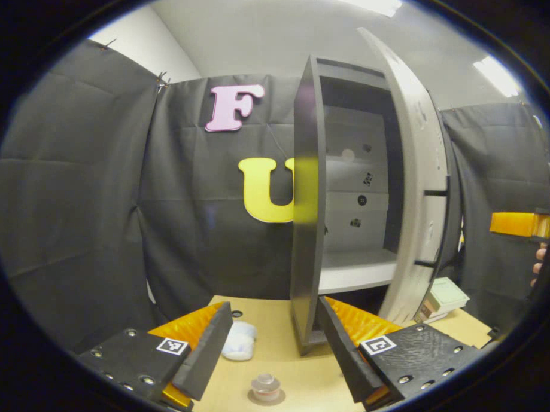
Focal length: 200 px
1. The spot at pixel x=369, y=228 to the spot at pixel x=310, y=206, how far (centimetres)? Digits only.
41.6
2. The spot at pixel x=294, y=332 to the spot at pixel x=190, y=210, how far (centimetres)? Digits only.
76.2
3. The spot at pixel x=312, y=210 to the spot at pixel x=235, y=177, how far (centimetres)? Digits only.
53.3
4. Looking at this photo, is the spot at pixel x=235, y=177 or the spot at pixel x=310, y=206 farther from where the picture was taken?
spot at pixel x=235, y=177
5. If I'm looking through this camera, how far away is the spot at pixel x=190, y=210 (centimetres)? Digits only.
84.2
